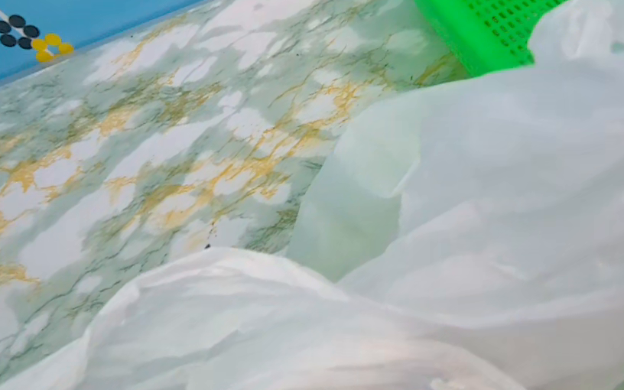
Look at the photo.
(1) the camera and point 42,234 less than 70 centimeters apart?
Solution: Yes
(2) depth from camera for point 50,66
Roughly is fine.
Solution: 50 centimeters
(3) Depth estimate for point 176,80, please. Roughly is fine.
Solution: 45 centimeters
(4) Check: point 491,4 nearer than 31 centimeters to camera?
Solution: No
